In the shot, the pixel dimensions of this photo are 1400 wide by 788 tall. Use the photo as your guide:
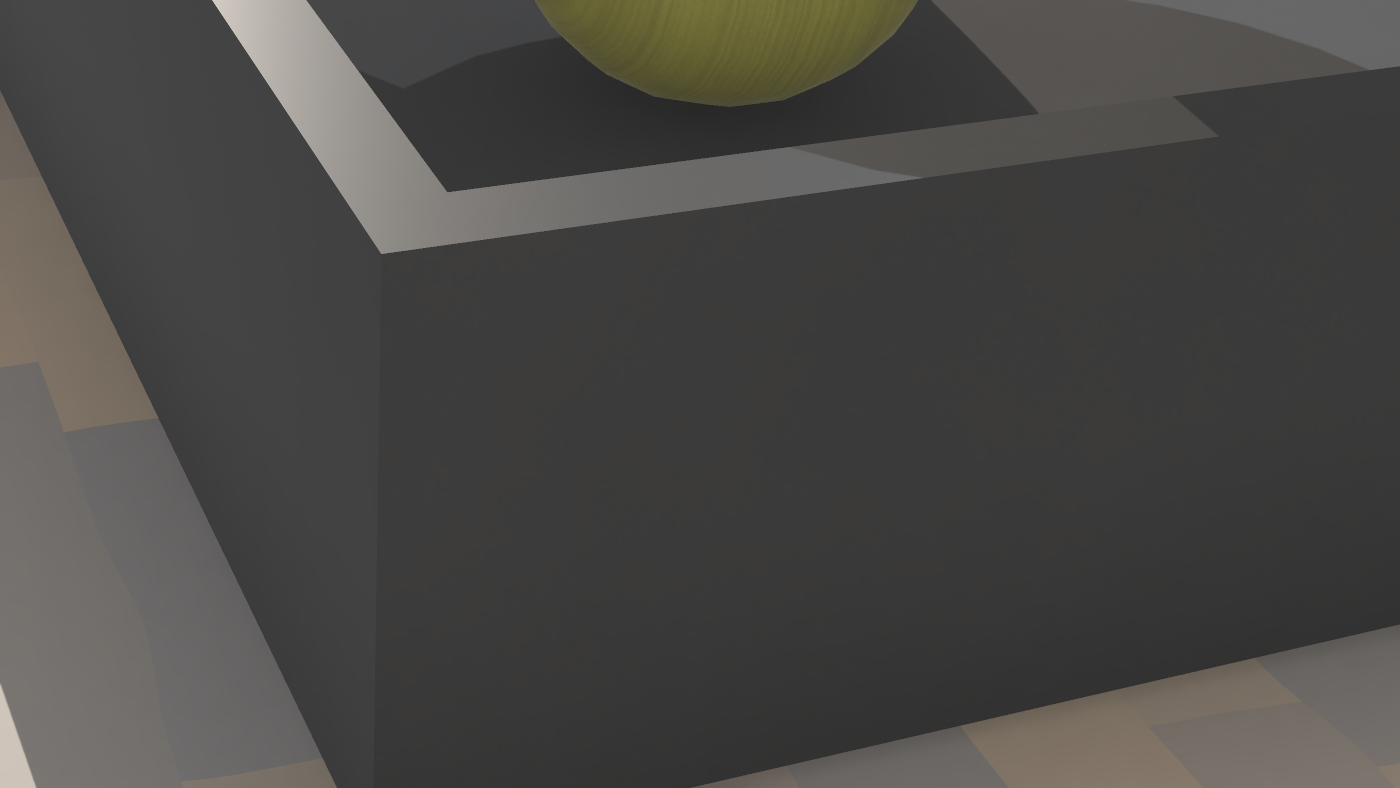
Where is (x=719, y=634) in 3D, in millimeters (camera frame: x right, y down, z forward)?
(2, 26, 292)

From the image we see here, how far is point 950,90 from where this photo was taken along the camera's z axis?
46.0 cm

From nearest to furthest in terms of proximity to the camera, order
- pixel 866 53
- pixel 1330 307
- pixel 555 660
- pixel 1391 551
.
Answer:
1. pixel 555 660
2. pixel 1330 307
3. pixel 1391 551
4. pixel 866 53

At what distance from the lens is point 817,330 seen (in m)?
0.276

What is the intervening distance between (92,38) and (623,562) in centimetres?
12.7

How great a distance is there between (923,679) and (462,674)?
5.9cm

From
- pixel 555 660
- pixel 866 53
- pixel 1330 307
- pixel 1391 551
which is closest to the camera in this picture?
pixel 555 660

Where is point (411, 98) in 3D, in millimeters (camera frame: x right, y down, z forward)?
(-48, -49, 441)

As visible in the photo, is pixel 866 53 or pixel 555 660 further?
pixel 866 53

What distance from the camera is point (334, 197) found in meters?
0.261

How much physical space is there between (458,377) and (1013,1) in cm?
25.9

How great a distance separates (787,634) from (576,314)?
5.4cm

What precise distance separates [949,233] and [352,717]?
0.269 feet

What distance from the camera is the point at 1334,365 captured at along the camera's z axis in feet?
1.018

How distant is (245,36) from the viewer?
287 mm

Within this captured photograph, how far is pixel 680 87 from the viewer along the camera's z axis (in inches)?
16.77

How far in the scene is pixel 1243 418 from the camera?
1.013ft

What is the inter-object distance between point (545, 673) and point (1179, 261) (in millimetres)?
82

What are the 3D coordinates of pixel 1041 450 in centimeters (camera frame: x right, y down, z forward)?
(3.8, 0.6, 29.8)

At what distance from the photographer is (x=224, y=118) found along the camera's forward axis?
11.73 inches

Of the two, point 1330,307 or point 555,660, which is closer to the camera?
point 555,660

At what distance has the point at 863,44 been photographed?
0.424m
